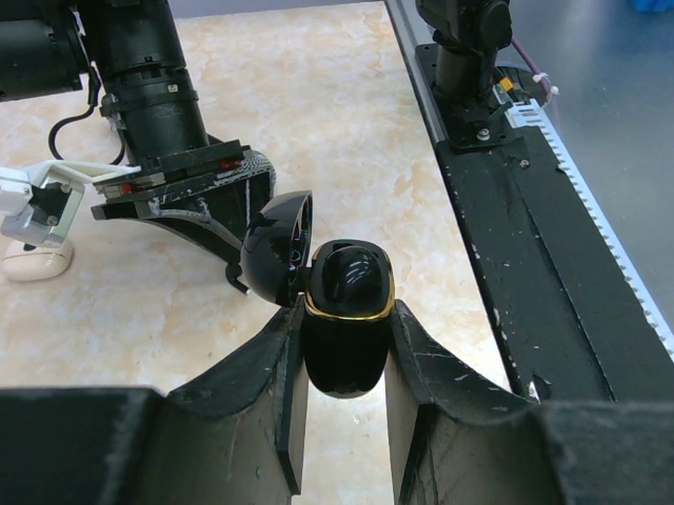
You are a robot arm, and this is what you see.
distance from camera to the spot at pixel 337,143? About 493 millimetres from the camera.
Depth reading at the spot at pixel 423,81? It's about 545 millimetres away.
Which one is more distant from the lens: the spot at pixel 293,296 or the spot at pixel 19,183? I'd go with the spot at pixel 19,183.
